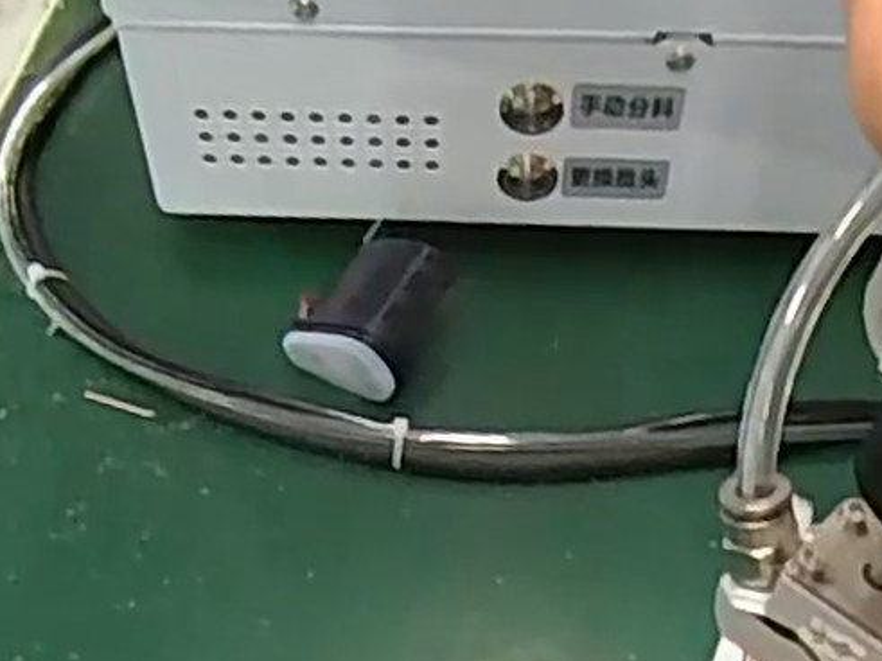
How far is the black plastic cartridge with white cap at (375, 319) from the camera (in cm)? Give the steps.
Endpoints: (404, 236), (332, 387)
Actual size ≈ 4.8 cm
Size in the image = √((404 - 332)² + (387 - 236)²) = 167 px
Focal length ≈ 1290 px
Distance = focal length · actual size / size in the image = 1290 · 4.8 / 167 = 37.1 cm
